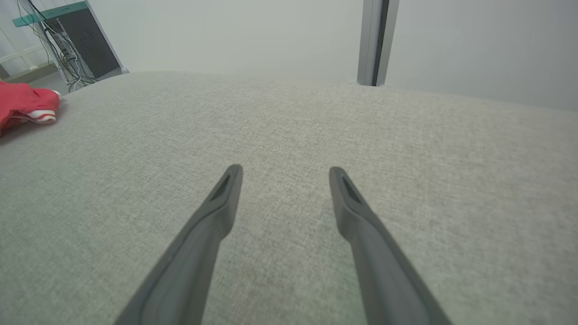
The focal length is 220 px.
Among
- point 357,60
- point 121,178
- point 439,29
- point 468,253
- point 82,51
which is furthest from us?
point 82,51

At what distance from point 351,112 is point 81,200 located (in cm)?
22.4

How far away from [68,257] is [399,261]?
0.549 ft

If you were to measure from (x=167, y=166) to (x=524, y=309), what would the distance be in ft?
0.687

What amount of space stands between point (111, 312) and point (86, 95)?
39.5 cm

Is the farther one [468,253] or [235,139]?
[235,139]

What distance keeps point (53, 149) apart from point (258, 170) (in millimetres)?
226

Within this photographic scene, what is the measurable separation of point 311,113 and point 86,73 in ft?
7.115

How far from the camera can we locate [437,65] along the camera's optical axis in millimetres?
435

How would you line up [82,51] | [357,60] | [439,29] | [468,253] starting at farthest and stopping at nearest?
[82,51] → [357,60] → [439,29] → [468,253]

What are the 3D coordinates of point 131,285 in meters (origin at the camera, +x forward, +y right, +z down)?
(0.102, -0.074, 0.060)

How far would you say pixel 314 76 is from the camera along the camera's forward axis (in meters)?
0.569

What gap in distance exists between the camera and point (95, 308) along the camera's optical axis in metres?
0.096

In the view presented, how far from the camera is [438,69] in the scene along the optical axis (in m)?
0.439

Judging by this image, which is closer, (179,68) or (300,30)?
(300,30)

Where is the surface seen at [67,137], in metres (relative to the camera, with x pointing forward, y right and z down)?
(0.228, -0.235, -0.023)

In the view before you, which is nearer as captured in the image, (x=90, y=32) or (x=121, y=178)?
(x=121, y=178)

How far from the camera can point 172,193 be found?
0.144 metres

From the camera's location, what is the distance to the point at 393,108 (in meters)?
0.206

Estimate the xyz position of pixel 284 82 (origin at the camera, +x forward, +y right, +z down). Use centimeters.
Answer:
(28.8, -0.3, -10.0)

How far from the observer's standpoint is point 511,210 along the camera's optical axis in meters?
0.108

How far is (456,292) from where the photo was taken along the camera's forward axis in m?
0.084

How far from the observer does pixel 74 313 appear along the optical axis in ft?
0.313
